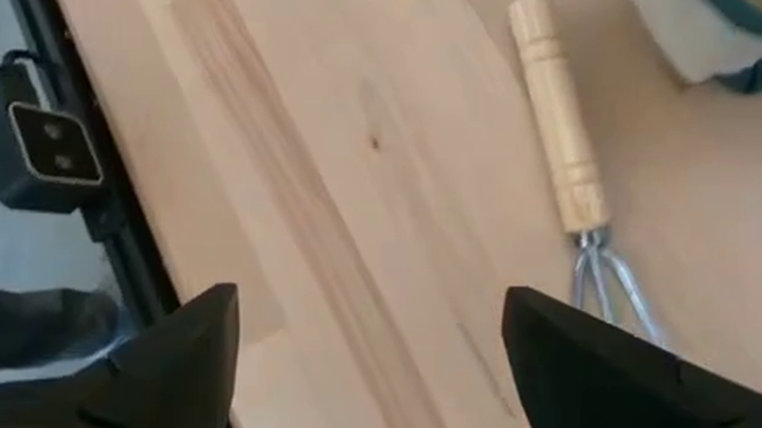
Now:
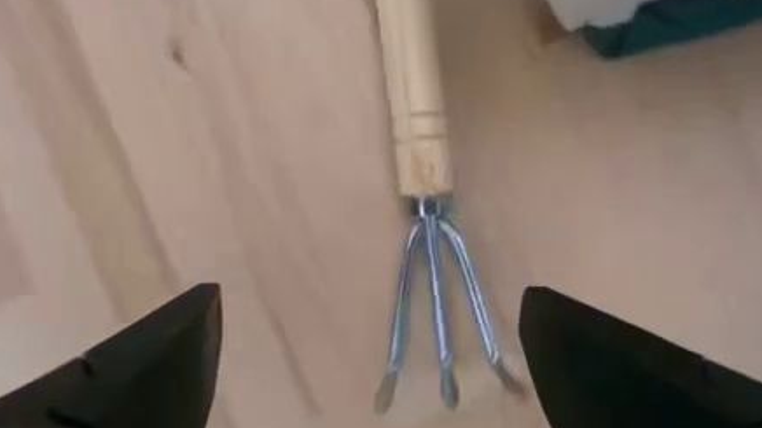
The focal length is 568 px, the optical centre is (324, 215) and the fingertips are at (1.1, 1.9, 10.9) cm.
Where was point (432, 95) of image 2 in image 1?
[581, 148]
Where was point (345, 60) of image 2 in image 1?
[506, 129]
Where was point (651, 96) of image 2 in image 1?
out of view
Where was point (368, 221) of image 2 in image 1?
[540, 254]
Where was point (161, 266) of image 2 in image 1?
[384, 316]
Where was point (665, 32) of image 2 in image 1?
out of view
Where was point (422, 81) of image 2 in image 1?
[571, 138]
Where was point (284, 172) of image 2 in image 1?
[467, 220]
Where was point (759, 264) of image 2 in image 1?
out of view
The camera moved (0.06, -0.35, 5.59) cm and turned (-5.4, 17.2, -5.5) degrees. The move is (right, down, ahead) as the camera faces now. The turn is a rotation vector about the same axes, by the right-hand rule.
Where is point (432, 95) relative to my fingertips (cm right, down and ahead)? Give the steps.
Match in image 1: (581, 148)
Lens distortion: small, but there's too little parallax to triangulate reliably
Estimated depth: about 17.3 cm
Right of the camera = (x - centre x) * depth / focal length = (432 - 324) * 17.3 / 568 = 3.3 cm
Down from the camera = (y - centre y) * depth / focal length = (95 - 215) * 17.3 / 568 = -3.7 cm
Offset = (right, down, depth) - fingertips = (3.3, -3.7, 17.3) - (1.1, 1.9, 10.9) = (2.2, -5.6, 6.4) cm
Between the fingers? no
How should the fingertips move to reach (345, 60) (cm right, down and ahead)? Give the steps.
Match in image 1: (506, 129)
Lens distortion: small
Corrected for the turn = (506, 129) rotated by (5.4, -17.2, 5.5) degrees = (341, 88)
Parallax in y = 88 - 60 = 28 px
Pixels from centre = 88 - 215 = -127 px
Depth = (focal length * move down - pixels from centre * move ahead) / parallax = (568 * (-0.35) - (-127) * 5.59) / 28 = (-198.8 - (-709.93)) / 28 = 511.13 / 28 = 18.3 cm
Right of the camera = (x - centre x) * depth / focal length = (345 - 324) * 18.3 / 568 = 0.7 cm
Down from the camera = (y - centre y) * depth / focal length = (60 - 215) * 18.3 / 568 = -5.0 cm
Offset = (right, down, depth) - fingertips = (0.7, -5.0, 18.3) - (1.1, 1.9, 10.9) = (-0.4, -6.9, 7.4) cm
Between the fingers? no
